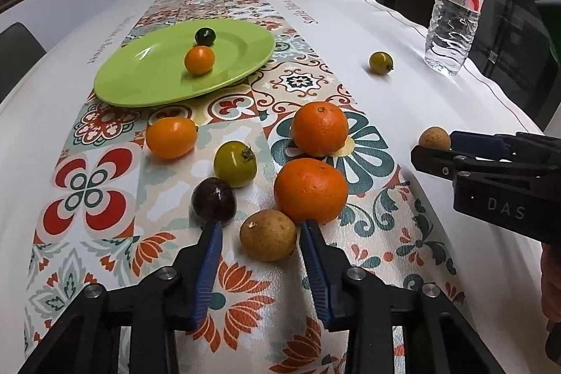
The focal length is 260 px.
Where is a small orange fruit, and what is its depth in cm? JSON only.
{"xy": [172, 135], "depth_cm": 16.6}
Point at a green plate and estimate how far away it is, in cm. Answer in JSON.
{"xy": [144, 73], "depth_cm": 26.7}
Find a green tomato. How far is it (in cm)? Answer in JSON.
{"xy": [234, 164], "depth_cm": 14.9}
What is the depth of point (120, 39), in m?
0.39
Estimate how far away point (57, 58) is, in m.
0.40
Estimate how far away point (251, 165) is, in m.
0.15
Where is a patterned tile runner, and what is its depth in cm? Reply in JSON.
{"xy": [114, 222], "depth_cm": 14.8}
